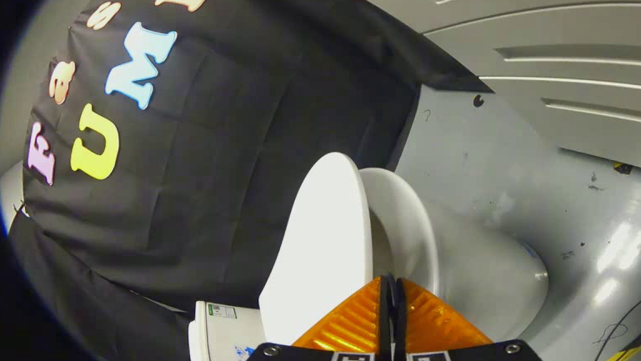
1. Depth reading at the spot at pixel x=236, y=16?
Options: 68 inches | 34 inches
34 inches
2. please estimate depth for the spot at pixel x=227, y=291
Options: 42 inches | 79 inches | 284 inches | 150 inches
42 inches
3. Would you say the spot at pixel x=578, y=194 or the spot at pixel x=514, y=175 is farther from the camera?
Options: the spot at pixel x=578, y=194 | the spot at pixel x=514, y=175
the spot at pixel x=514, y=175
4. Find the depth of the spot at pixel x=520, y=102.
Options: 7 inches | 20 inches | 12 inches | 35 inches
12 inches
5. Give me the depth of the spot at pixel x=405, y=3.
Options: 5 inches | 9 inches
9 inches
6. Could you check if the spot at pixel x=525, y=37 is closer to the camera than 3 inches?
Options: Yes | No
No
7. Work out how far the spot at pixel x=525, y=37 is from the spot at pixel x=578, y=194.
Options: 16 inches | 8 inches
16 inches
